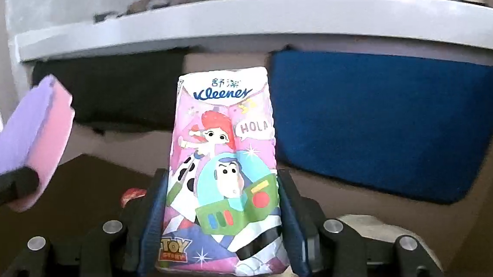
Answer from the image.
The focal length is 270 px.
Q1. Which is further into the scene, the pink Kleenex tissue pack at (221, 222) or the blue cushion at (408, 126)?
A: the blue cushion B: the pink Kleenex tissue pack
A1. A

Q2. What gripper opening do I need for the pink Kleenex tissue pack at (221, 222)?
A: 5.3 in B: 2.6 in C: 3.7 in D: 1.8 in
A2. D

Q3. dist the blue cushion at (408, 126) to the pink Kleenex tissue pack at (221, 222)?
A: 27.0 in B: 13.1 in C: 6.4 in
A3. B

